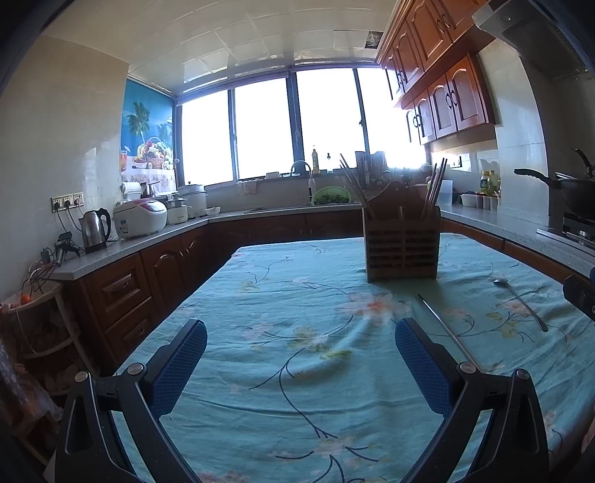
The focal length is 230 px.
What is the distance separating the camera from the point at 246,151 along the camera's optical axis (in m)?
2.135

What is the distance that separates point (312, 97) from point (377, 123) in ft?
2.294

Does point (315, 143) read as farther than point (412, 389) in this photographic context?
Yes

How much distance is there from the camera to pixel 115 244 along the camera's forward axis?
0.957 m

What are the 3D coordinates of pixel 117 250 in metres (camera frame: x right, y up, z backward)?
(-0.834, 0.013, -0.797)

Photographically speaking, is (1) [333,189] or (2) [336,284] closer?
(2) [336,284]

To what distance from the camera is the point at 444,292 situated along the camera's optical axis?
338 mm

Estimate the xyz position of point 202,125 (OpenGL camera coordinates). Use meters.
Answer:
(-1.087, 1.394, -2.053)

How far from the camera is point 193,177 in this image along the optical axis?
7.241 ft

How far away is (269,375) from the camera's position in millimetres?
220

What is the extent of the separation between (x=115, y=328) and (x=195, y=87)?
98.48 inches

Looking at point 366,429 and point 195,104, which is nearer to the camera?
point 366,429

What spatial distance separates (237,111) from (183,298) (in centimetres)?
192.0

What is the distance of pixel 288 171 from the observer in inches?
83.49

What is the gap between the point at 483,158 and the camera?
1.134 metres

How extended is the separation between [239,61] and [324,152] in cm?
132.2

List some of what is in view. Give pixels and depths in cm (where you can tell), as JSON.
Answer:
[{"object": "wooden slatted utensil holder", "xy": [402, 245], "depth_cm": 39.9}, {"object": "grey counter", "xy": [149, 242], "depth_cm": 97.2}, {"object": "kettle", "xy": [95, 230]}, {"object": "metal spoon", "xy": [521, 303]}, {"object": "metal chopstick", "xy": [444, 327], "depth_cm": 25.0}]

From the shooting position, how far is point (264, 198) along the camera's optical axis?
207.0cm
